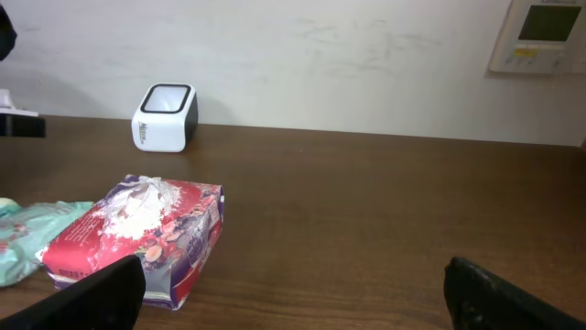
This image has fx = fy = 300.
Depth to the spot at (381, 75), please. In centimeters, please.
I'd say 56.0cm.
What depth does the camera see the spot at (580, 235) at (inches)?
The camera is 14.7in from the spot at (580, 235).
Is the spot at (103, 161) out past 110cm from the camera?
no
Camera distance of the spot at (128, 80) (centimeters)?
About 60.1cm.
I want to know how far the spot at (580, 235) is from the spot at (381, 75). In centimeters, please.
I'd say 37.3cm.
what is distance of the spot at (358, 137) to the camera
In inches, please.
About 23.9in from the camera.
